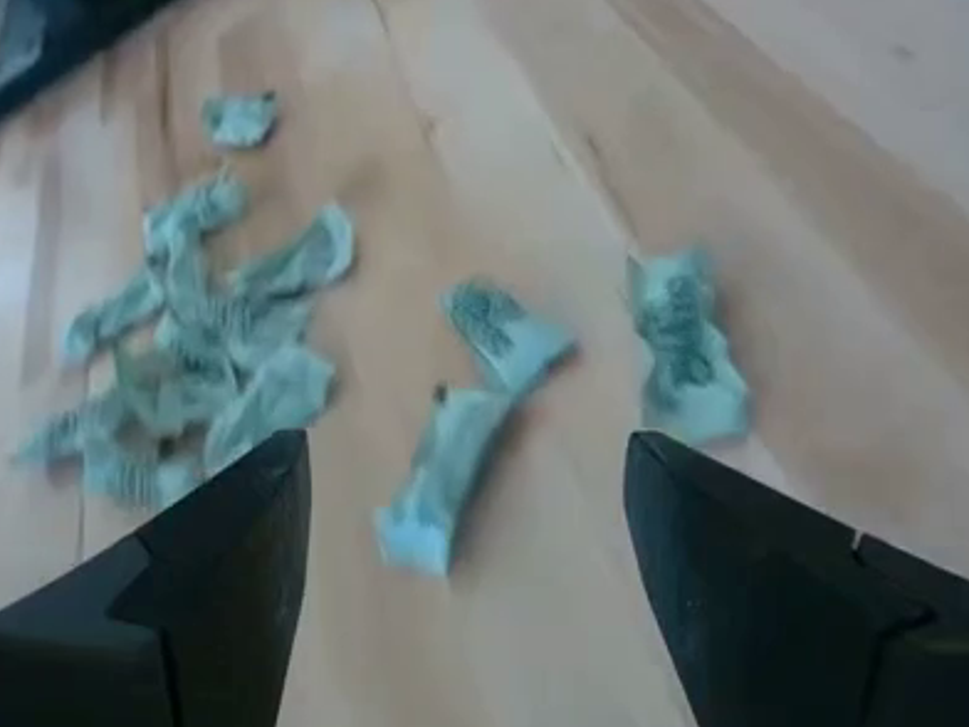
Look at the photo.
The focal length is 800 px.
**Question:** Tell me how to nudge the arm so it's aiming right at the stray sachet at (421,520). Report lengths in cm.
**Answer:** 0.4 centimeters left, then 7.1 centimeters down

